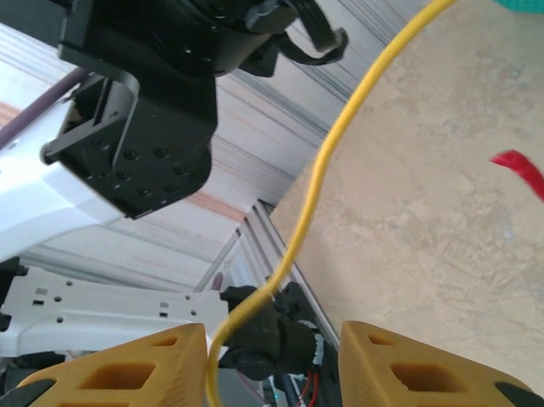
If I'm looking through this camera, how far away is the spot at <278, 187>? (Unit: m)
It's 0.727 m away.
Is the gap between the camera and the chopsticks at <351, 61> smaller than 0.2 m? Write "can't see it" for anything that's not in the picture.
can't see it
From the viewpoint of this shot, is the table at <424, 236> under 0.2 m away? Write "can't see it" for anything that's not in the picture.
No.
